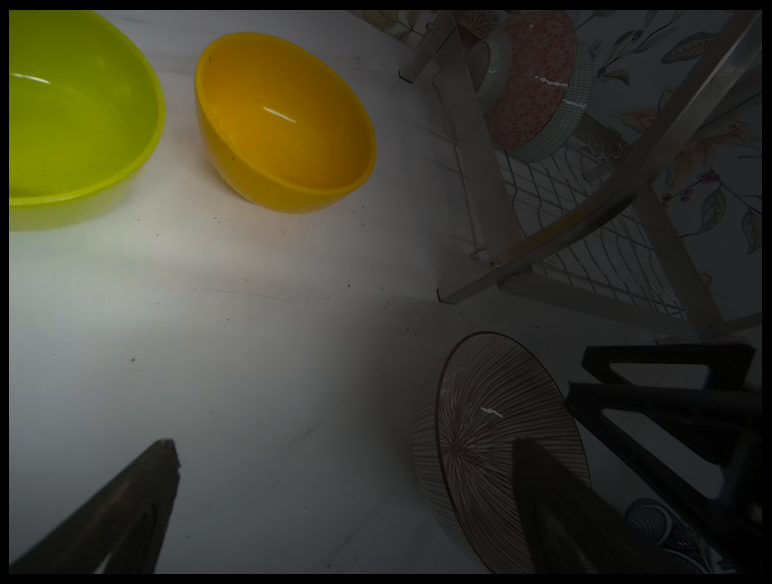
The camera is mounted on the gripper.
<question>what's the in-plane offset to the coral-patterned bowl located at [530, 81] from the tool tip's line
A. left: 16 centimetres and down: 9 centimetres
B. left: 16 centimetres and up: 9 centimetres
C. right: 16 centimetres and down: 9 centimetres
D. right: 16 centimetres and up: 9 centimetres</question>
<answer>D</answer>
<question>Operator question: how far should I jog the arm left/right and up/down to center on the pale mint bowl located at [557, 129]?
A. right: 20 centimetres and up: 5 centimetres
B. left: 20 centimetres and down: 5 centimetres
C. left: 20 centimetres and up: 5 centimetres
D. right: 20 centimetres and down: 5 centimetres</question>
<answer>A</answer>
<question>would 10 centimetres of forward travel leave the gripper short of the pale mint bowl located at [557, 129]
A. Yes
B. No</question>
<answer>A</answer>
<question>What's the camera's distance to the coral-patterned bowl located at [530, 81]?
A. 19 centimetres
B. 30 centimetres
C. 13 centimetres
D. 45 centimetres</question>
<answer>B</answer>
